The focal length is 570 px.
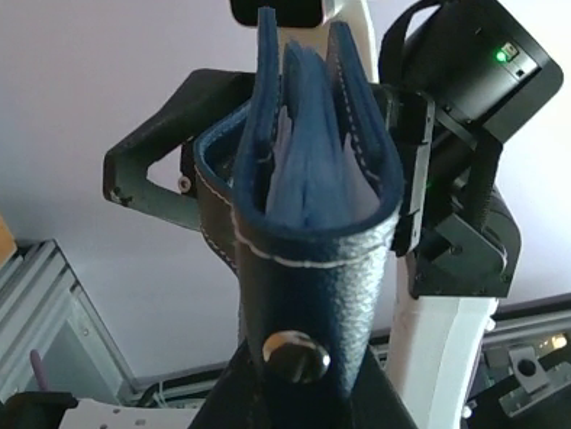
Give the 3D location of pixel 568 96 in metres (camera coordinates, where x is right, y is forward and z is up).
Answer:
(0.324, 0.627, 0.135)

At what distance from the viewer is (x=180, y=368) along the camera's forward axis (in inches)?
35.30

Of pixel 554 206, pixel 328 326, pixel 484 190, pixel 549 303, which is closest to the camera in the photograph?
pixel 328 326

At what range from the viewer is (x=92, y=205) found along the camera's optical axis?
0.744 m

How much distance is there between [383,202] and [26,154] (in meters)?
0.732

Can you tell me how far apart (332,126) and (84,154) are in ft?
2.230

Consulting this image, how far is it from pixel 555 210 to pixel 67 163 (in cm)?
61.8

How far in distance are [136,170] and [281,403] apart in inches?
4.50

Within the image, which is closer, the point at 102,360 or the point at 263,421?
the point at 263,421

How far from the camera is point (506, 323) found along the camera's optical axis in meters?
0.789

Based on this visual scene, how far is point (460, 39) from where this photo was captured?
26.1cm

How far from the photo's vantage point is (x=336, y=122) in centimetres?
8.1

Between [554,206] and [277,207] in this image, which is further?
[554,206]

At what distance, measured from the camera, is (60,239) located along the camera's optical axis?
77.6 cm

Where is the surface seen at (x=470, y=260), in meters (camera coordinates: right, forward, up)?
(0.099, 0.306, -0.024)

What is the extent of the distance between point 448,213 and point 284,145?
23.3 centimetres

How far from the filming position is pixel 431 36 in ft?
0.889

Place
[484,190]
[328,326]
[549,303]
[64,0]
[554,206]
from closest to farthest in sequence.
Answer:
[328,326] < [484,190] < [64,0] < [554,206] < [549,303]

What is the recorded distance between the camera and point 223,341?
86.2 centimetres

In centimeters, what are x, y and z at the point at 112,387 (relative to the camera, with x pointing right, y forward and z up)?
(-24.8, 84.4, -24.7)

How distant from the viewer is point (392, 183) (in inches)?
2.43

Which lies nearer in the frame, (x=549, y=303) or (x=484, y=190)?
(x=484, y=190)

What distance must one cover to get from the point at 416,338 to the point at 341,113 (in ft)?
0.961
